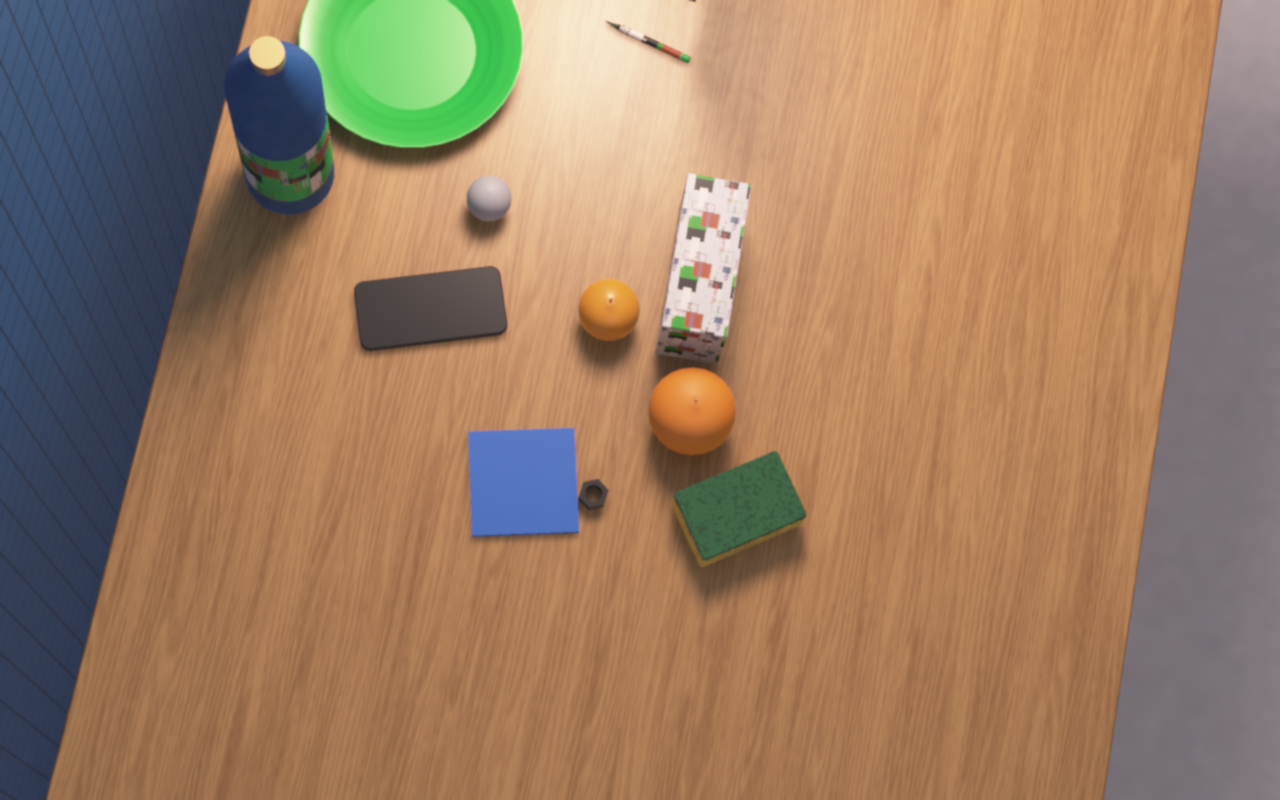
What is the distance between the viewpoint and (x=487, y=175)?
2.549 m

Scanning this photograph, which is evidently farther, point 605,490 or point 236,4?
point 236,4

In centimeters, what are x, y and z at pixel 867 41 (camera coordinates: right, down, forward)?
(23.1, -36.4, 261.2)

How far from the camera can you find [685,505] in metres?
2.438

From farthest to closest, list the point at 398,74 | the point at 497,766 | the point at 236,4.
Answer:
the point at 236,4 → the point at 398,74 → the point at 497,766

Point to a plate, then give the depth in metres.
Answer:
[413,64], 2.568 metres

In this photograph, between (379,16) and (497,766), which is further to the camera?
(379,16)

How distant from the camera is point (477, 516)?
245.6cm

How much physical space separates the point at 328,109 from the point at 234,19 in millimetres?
949

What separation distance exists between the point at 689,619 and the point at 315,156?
56.3 cm

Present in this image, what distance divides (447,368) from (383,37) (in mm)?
348

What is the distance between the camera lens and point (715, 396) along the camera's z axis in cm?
243.2

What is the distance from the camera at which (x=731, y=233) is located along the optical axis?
2.449 meters

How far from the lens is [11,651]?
283.8cm

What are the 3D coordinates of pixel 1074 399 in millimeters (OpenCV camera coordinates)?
(428, 0, 2532)

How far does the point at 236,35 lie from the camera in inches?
136.34

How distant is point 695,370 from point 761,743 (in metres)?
0.358

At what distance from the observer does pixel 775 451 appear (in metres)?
2.457

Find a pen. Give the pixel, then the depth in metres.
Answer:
(651,42), 2.588 metres
